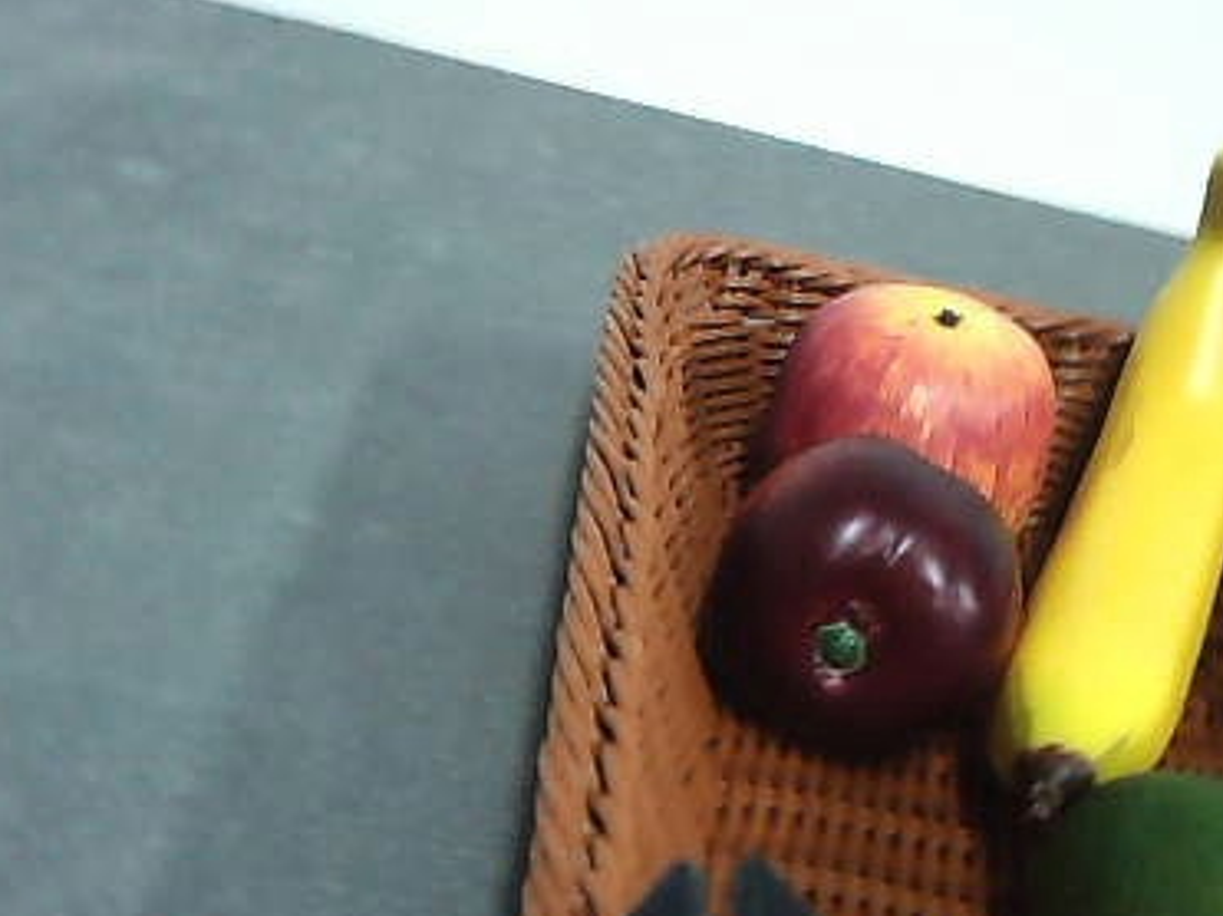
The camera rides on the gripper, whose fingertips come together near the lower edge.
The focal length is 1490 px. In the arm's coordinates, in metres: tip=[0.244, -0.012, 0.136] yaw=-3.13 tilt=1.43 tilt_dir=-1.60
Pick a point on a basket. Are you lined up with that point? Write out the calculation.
Basket: pixel (634, 581)
Going straight down, the gripper lands: below the picture
Gap right in the picture ≈ -0.004 m
Gap up in the picture ≈ 0.129 m
Picture right, in the arm's axes = (cos(yaw), sin(yaw)) = (cos(-3.13), sin(-3.13)) = (-1.000, -0.012)
Picture up, in the arm's axes = (-sin(yaw), cos(yaw)) = (0.012, -1.000)
Move = gap right × picture right + gap up × picture up = -0.004 × (-1.000, -0.012) + 0.129 × (0.012, -1.000) = (0.006, -0.129) m
New position = tip + move = (0.244, -0.012) + (0.006, -0.129) = (0.250, -0.141) m
Distance to move = √(0.006² + (-0.129)²) = 0.129 m
Lined up (within 0.02 m)? 0.129 ≥ 0.02, so no
